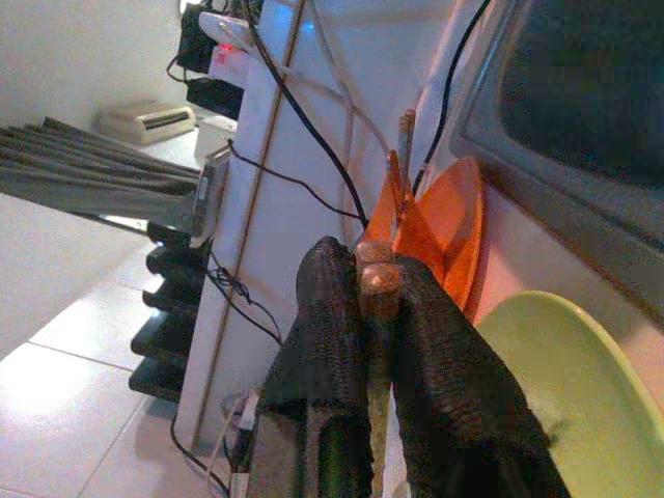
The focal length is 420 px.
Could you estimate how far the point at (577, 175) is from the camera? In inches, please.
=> Around 8 in.
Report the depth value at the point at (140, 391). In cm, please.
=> The point at (140, 391) sits about 71 cm away.
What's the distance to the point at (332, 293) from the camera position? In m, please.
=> Looks like 0.08 m.
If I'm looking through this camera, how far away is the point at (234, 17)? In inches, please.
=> Estimated at 18 in.
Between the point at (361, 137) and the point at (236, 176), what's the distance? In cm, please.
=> About 15 cm.
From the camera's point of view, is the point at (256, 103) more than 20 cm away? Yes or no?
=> Yes.
